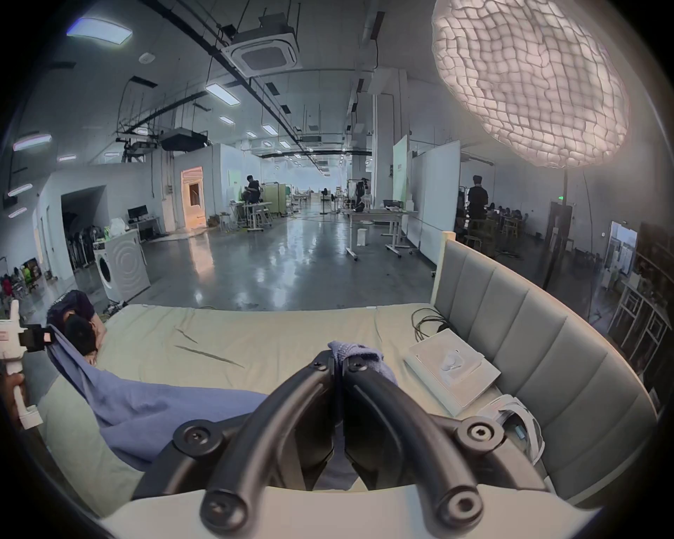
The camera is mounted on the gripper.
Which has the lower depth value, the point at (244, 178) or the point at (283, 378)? point at (283, 378)
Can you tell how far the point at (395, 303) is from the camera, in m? 1.93
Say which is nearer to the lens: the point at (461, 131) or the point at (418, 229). point at (418, 229)
